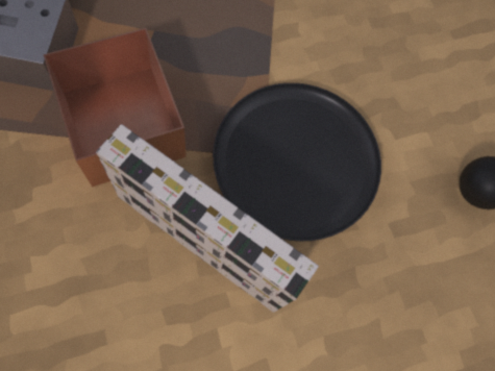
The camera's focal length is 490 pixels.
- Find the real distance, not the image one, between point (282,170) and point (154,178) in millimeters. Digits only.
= 179
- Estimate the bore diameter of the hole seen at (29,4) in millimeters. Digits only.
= 9
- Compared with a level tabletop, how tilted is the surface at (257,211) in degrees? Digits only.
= 2
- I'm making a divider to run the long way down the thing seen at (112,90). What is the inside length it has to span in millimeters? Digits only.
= 114
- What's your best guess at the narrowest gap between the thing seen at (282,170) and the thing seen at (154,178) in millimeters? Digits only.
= 24
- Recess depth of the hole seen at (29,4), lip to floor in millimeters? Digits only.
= 5
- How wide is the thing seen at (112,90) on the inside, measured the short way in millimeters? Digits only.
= 99
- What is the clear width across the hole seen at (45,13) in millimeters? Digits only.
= 10
